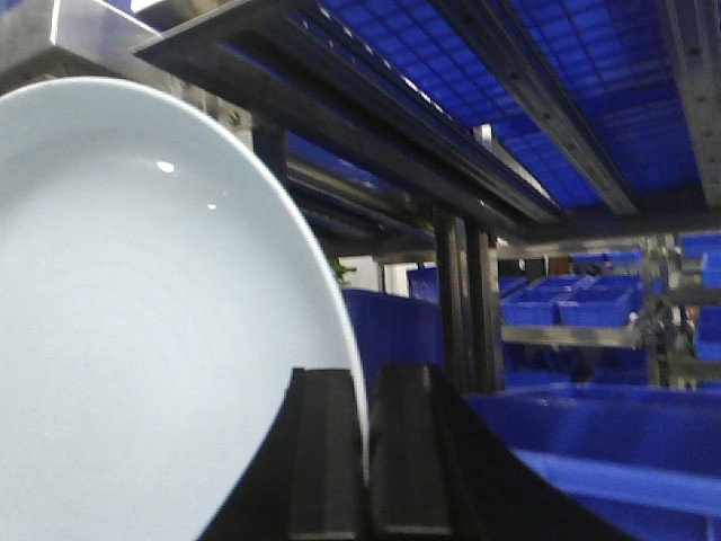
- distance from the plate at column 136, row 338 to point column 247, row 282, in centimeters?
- They're about 3.7 cm apart.
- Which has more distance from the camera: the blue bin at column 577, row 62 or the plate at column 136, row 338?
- The blue bin, it's more distant.
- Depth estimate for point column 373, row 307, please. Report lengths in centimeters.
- Estimated at 103.0 cm.
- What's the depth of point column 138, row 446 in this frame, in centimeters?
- Its depth is about 15.4 cm.
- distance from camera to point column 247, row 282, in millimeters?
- 147 mm, roughly.
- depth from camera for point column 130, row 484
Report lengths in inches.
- It's about 6.0 in away.
